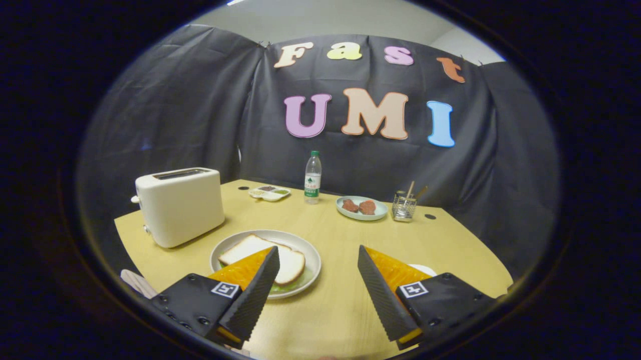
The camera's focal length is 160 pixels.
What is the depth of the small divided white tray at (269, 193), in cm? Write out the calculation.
Actual span ≈ 19.0 cm
Edge pixels: (248, 193), (290, 193)
Span in pixels = 290 − 248 = 42 px
Distance = focal length × actual span / span in pixels = 160 × 19.0 / 42 = 72.4 cm
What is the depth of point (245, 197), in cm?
65.6
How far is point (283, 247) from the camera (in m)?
0.28
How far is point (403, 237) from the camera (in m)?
0.45
